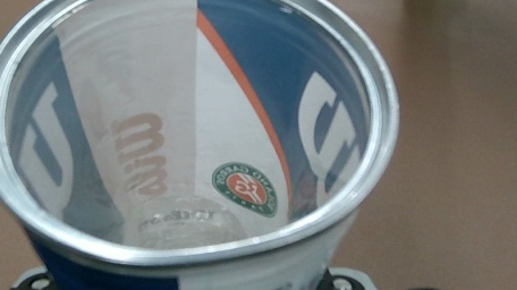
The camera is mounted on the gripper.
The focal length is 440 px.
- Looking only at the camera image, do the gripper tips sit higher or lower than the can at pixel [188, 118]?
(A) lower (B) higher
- A
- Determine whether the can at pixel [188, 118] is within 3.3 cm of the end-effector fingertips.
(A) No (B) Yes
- A
